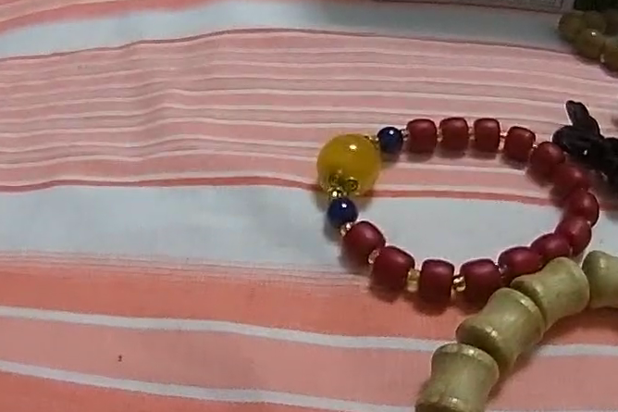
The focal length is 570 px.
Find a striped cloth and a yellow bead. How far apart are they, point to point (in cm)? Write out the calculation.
Striped cloth: pixel (55, 227), depth ≈ 15.2 cm
Yellow bead: pixel (348, 164), depth ≈ 14.6 cm
Offset in the image plane ≈ 8.8 cm
Depth offset = 15.2 - 14.6 = 0.6 cm
Straight-line distance = √(offset in the image plane² + depth offset²) = √(8.8² + 0.6²) = 8.8 cm
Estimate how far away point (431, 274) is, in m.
0.13
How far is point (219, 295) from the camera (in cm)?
13.7
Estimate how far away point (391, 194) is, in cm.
15.5
